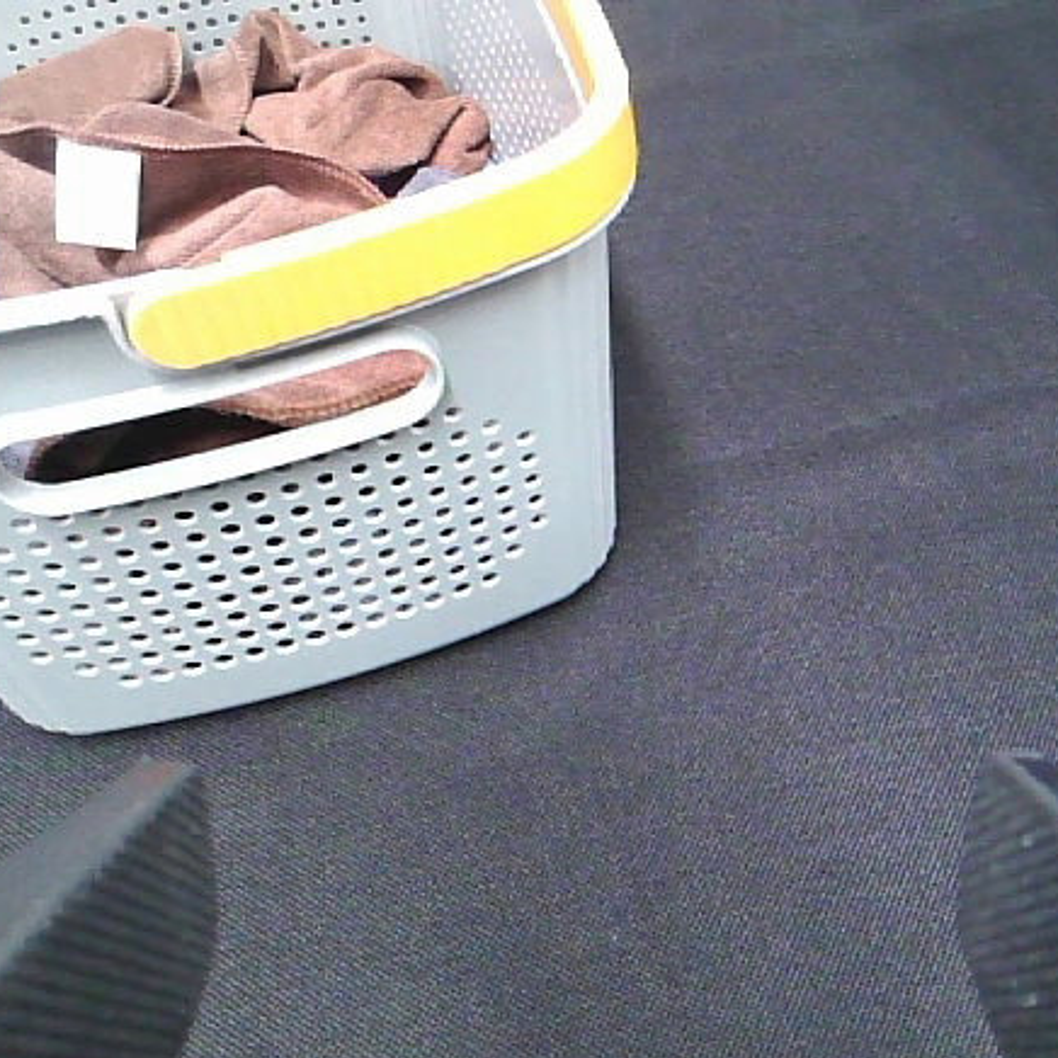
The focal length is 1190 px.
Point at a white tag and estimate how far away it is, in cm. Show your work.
Pixel: (98, 192)
Opposite edges: (94, 247), (99, 145)
Apparent size = sqrt((99 - 94)^2 + (247 - 145)^2) = 102 px
True size ≈ 3.4 cm
Distance from the camera = focal length * true size / apparent size = 1190 * 3.4 / 102 = 39.7 cm
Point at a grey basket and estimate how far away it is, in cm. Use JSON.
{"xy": [297, 561], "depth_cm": 37.2}
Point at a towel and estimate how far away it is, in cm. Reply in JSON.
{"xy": [226, 120], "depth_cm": 58.4}
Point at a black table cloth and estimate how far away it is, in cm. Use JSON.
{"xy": [906, 484], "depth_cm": 47.5}
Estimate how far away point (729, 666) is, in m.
0.426
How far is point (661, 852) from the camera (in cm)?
38.2
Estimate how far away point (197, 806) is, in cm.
11.6
